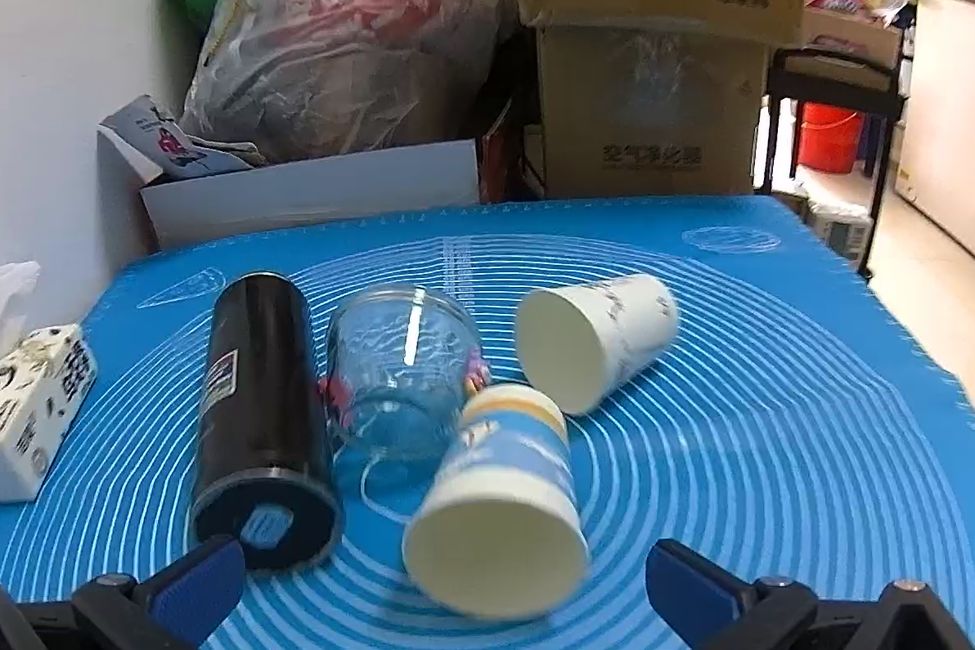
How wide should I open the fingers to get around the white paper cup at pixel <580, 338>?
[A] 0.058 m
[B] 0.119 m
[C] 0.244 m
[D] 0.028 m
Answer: A
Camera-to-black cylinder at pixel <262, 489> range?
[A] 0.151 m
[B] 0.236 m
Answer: B
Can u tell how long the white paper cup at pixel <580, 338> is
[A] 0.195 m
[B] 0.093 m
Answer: B
